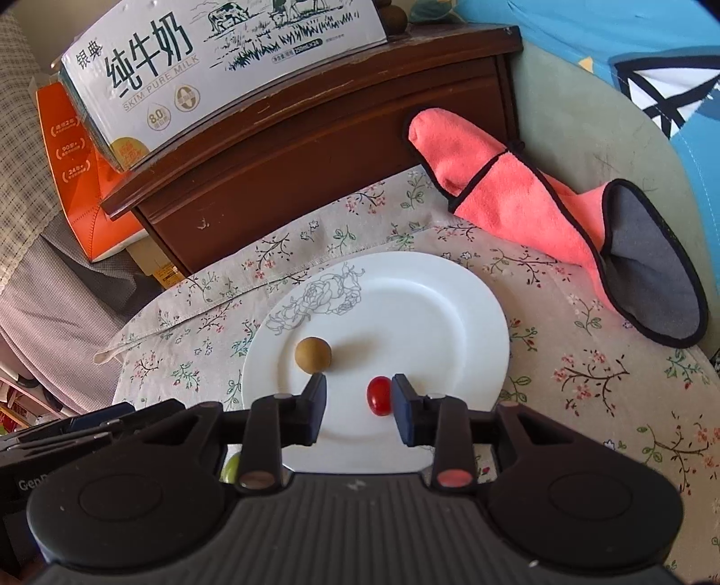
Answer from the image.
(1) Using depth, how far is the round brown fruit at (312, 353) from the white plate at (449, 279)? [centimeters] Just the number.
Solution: 12
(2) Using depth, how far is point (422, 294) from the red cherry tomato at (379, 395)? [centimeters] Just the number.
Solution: 10
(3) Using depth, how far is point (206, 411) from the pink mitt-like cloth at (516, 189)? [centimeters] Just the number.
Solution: 31
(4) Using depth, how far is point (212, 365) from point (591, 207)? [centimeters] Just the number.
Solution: 37
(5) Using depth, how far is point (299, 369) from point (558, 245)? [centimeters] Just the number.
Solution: 23
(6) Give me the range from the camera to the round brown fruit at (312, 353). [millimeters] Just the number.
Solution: 241
